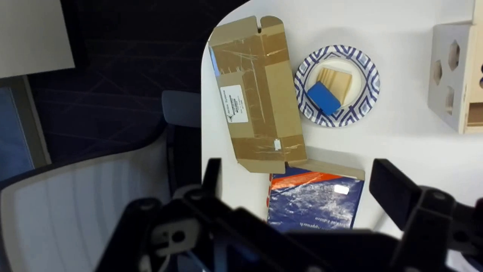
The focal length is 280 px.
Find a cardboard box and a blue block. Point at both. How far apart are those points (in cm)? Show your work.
Cardboard box: pixel (260, 98), depth: about 52.0 cm
Blue block: pixel (324, 98), depth: about 52.0 cm
Difference in the image plane: about 12.0 cm
Depth difference = 52.0 - 52.0 = 0.0 cm
Distance = sqrt(difference in the image plane^2 + depth difference^2) = sqrt(12.0^2 + 0.0^2) = 12.0 cm
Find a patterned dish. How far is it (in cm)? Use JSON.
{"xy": [371, 81], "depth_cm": 49.0}
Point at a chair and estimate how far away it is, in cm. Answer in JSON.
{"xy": [86, 197], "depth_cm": 64.7}
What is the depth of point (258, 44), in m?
0.478
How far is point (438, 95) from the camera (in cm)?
44.6
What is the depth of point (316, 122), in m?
0.541
